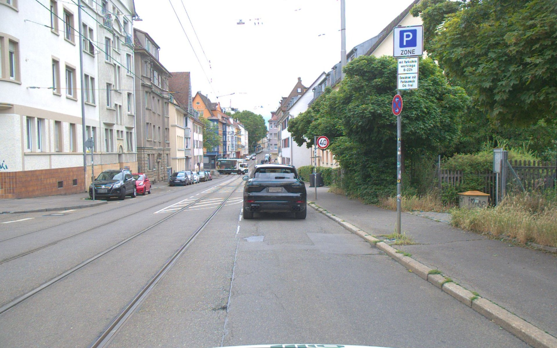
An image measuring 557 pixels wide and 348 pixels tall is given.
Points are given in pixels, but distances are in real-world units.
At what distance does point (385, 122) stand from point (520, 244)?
7251 mm

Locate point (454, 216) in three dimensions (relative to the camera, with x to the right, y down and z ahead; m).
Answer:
(4.12, 1.04, 11.26)

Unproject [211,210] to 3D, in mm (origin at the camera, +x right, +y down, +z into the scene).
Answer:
(-2701, 1436, 17785)

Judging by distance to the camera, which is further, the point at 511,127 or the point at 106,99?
the point at 106,99

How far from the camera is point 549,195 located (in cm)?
1041

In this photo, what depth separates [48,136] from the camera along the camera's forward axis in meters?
25.6

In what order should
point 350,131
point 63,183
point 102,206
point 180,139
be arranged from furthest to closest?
point 180,139 → point 63,183 → point 102,206 → point 350,131

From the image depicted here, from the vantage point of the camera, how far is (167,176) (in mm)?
61584

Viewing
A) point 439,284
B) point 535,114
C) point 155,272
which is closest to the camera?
point 439,284

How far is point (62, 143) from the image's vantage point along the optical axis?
27.6 metres

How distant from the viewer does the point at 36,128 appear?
24282 millimetres

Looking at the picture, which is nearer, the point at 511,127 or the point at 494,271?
the point at 494,271

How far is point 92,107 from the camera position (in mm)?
32763

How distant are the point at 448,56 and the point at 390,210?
8239 millimetres

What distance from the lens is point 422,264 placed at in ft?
24.2

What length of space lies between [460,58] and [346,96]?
9.69m

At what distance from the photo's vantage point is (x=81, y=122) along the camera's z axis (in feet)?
100

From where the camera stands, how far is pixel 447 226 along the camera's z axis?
11.2 metres

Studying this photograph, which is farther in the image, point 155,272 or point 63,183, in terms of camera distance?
point 63,183

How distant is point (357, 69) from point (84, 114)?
2183 cm

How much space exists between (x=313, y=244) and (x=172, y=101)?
67.0 m

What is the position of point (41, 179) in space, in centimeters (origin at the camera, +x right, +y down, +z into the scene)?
(-1271, 41, 2460)

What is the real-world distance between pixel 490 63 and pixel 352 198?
50.5 ft
